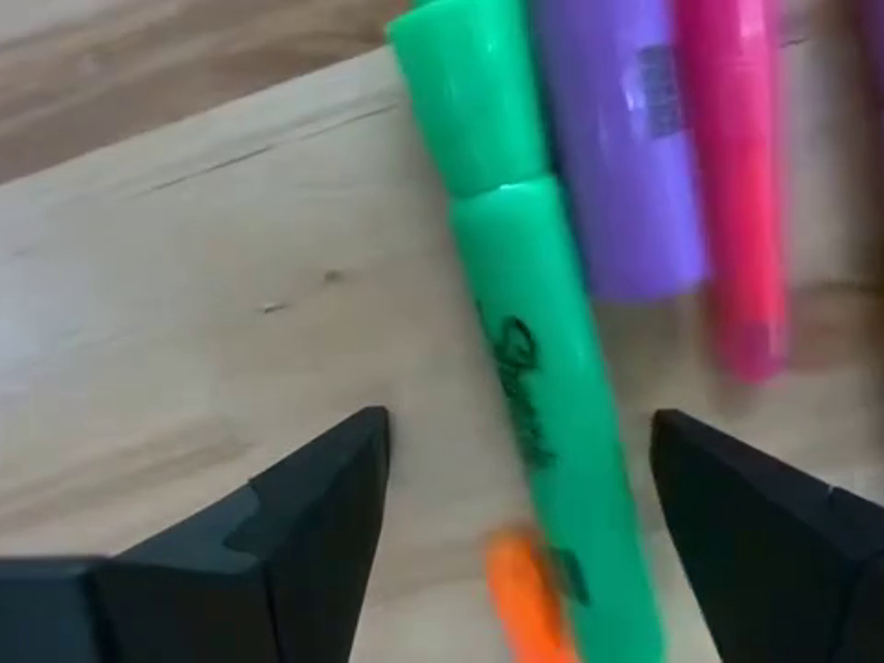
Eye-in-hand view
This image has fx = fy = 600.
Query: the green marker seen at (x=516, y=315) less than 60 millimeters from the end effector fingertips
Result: yes
